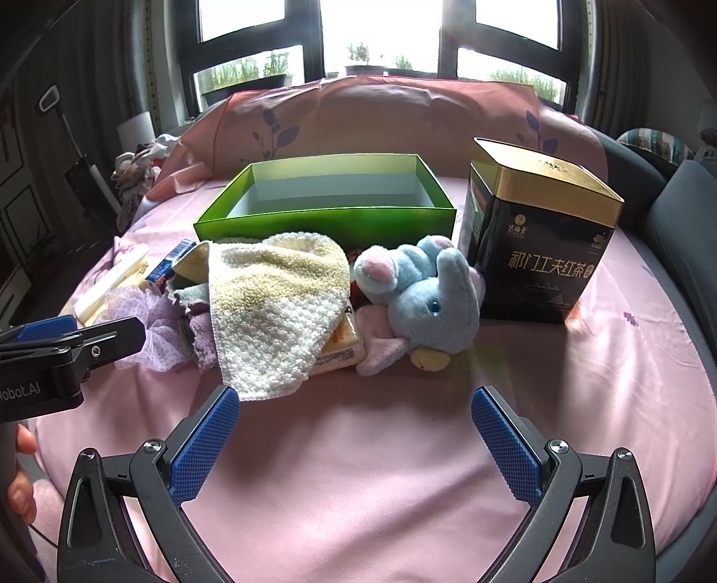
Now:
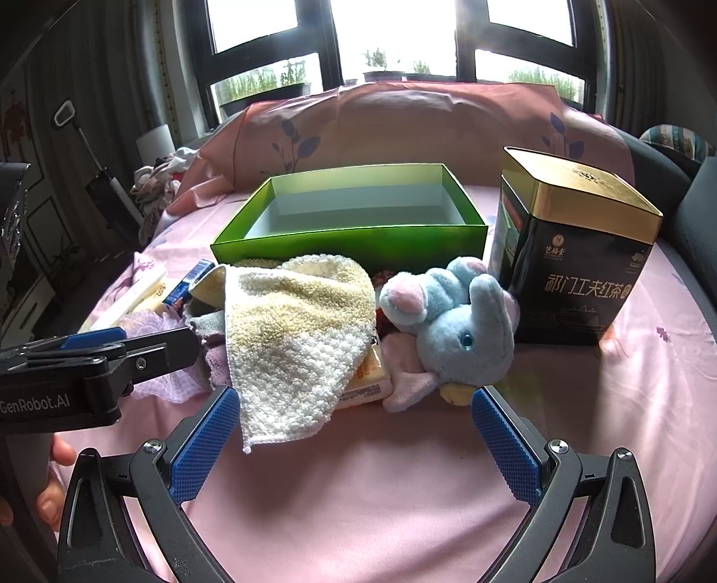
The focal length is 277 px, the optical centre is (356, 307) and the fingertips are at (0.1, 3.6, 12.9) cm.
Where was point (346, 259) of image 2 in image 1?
[323, 237]
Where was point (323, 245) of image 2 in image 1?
[301, 223]
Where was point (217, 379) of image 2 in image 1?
[201, 343]
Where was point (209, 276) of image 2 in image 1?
[191, 253]
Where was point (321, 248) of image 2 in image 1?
[299, 227]
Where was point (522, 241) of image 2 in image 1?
[487, 221]
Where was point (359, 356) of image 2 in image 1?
[335, 320]
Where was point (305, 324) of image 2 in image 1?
[285, 290]
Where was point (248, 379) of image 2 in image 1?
[231, 341]
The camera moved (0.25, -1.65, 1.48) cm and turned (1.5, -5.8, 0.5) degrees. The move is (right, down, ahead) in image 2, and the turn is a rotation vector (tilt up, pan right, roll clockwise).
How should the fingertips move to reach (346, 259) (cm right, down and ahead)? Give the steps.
Match in image 1: (323, 237)
Lens distortion: too large to triangulate
Estimated depth ≈ 22.3 cm
Right of the camera = (x − centre x) × depth ÷ focal length = (346 − 356) × 22.3 ÷ 277 = -0.8 cm
Down from the camera = (y − centre y) × depth ÷ focal length = (259 − 307) × 22.3 ÷ 277 = -3.9 cm
Offset = (right, down, depth) − fingertips = (-0.8, -3.9, 22.3) − (0.1, 3.6, 12.9) = (-0.9, -7.5, 9.4) cm
Between the fingers? no
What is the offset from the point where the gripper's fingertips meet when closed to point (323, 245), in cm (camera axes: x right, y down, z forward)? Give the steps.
Match in image 1: (301, 223)
Lens distortion: too large to triangulate
Estimated depth ≈ 24.1 cm
Right of the camera = (x − centre x) × depth ÷ focal length = (323 − 356) × 24.1 ÷ 277 = -2.9 cm
Down from the camera = (y − centre y) × depth ÷ focal length = (245 − 307) × 24.1 ÷ 277 = -5.4 cm
Offset = (right, down, depth) − fingertips = (-2.9, -5.4, 24.1) − (0.1, 3.6, 12.9) = (-3.0, -9.0, 11.2) cm
Between the fingers? no
